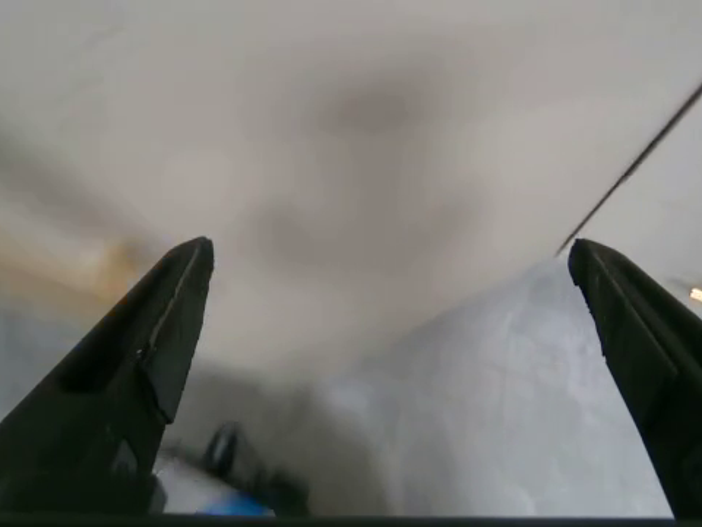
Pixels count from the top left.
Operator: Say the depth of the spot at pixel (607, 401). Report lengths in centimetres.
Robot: 68.8
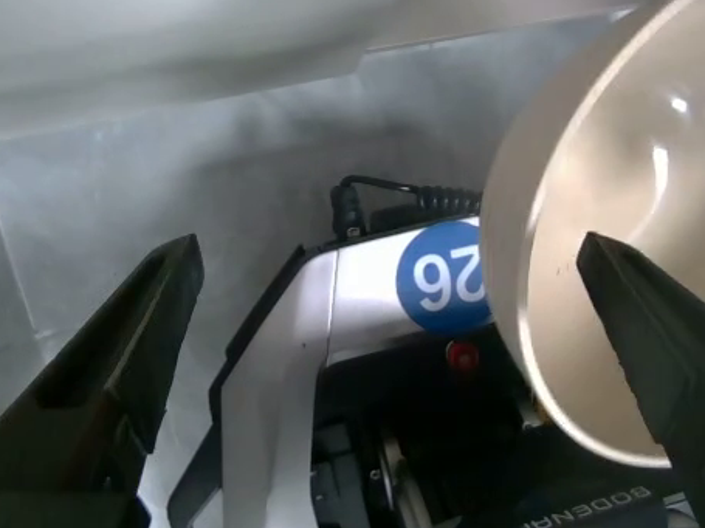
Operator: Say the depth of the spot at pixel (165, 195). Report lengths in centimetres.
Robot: 62.4
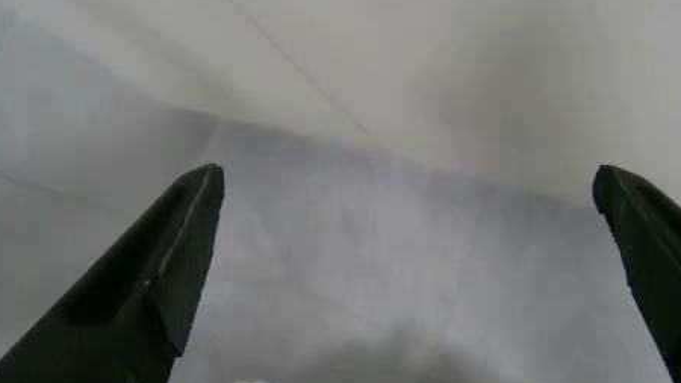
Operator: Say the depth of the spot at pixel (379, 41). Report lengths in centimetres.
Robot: 39.5
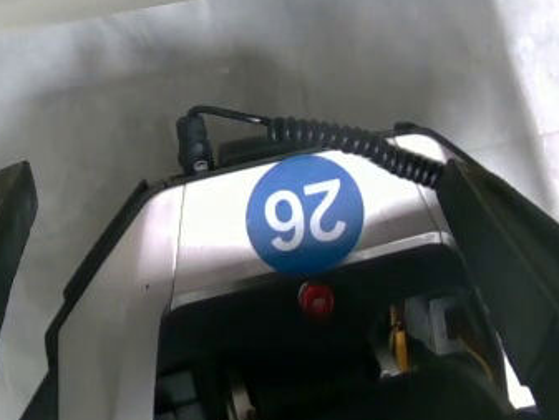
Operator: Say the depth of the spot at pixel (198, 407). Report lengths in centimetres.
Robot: 49.3
